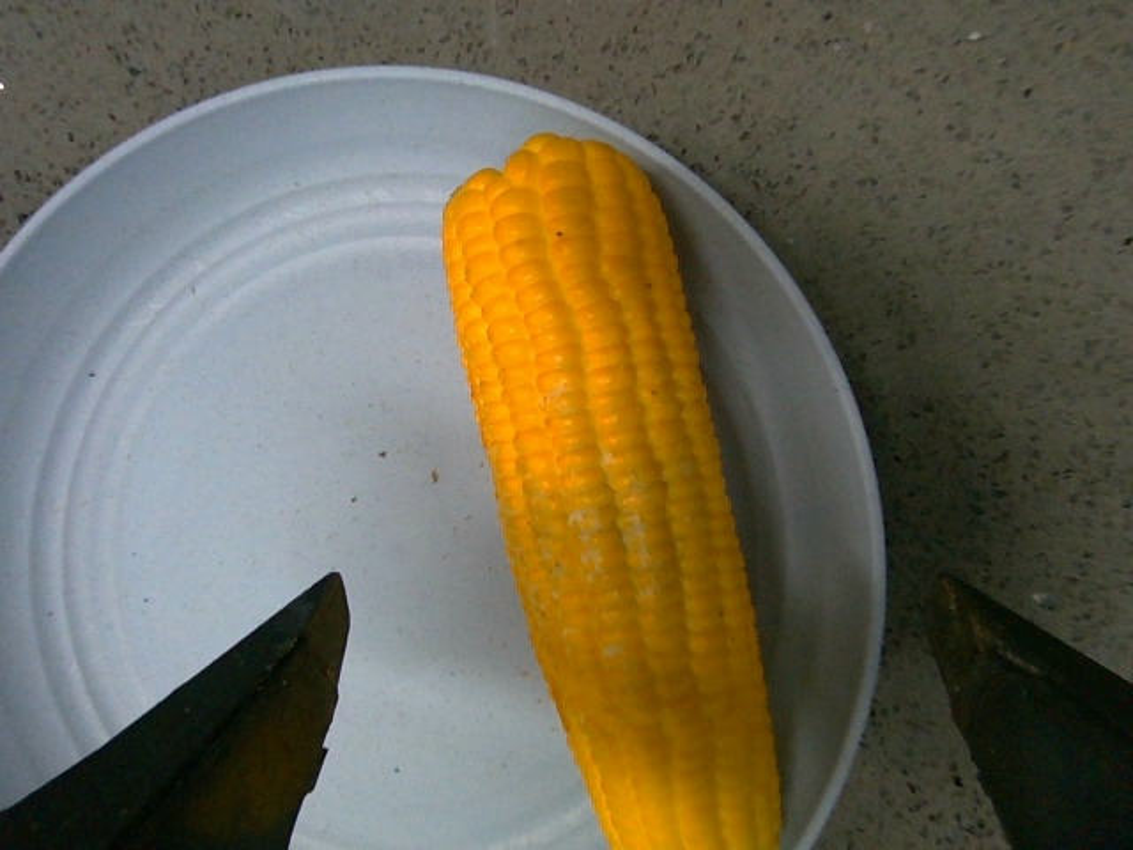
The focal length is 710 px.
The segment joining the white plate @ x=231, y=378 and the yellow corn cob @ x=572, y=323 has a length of 10.0 cm.
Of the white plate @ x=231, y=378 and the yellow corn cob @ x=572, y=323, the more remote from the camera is the white plate.
